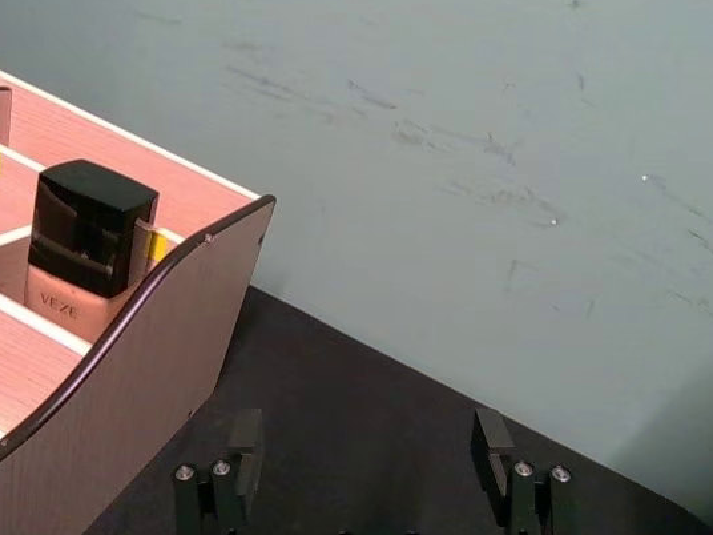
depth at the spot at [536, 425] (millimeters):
441
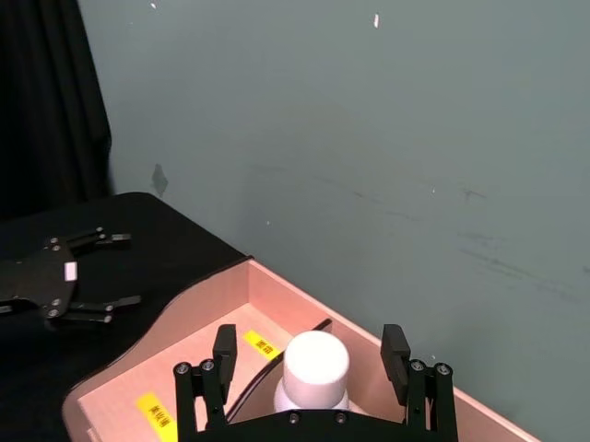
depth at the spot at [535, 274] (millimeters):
327
